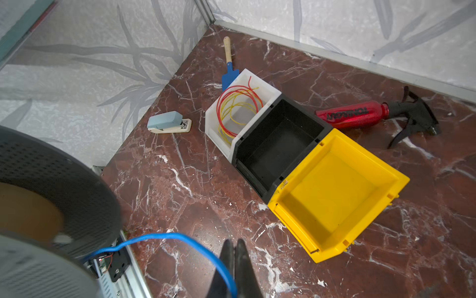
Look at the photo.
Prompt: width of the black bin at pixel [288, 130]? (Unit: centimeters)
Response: roughly 11.7 centimeters

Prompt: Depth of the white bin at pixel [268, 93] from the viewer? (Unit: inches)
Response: Roughly 14.9 inches from the viewpoint.

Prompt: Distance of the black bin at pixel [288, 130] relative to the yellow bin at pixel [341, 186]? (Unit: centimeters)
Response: 15.4 centimeters or so.

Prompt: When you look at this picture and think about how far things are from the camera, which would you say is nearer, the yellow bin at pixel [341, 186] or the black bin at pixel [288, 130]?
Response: the yellow bin

